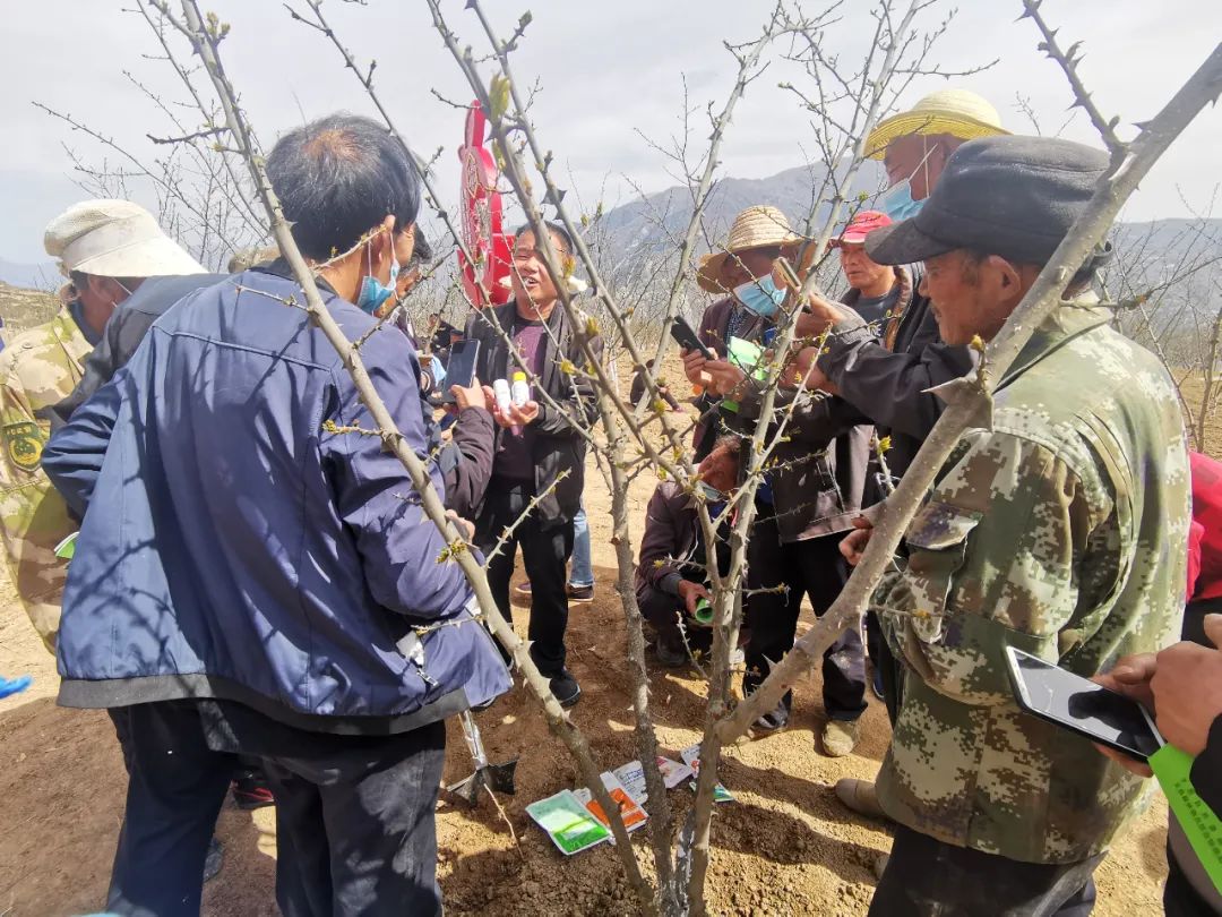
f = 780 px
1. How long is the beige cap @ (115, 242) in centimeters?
30.6 centimetres.
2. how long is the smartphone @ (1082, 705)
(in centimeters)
17.0 centimetres.
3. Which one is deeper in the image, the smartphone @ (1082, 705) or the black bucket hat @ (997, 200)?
The black bucket hat.
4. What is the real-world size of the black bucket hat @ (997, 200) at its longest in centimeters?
30.0 centimetres.
